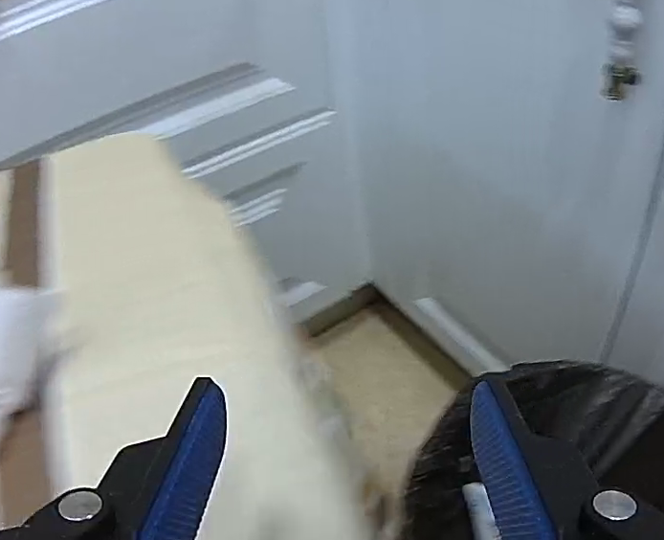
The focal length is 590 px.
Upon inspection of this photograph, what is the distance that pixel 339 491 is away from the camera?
186 mm

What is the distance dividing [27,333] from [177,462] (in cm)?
13.8

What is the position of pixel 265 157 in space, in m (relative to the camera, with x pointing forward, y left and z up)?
(0.692, 0.079, 0.133)

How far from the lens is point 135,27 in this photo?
20.16 inches

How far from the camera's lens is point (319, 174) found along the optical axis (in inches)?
29.70

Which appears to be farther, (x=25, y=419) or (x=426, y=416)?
(x=426, y=416)

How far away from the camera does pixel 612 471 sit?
44.0 centimetres

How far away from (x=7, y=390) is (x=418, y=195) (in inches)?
22.56

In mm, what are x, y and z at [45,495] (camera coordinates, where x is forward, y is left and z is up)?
(177, 99, -78)

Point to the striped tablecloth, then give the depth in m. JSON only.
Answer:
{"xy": [159, 249], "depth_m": 0.272}

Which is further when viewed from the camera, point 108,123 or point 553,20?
point 108,123

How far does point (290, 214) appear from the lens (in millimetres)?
763

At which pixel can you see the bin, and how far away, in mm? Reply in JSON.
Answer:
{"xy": [636, 423], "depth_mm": 436}

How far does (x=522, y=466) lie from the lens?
0.089 metres

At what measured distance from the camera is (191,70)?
0.575 meters

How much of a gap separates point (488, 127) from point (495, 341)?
11.13 inches

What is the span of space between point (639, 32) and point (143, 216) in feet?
1.113

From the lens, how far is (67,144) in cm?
53.7

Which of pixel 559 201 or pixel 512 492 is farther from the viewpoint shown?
pixel 559 201
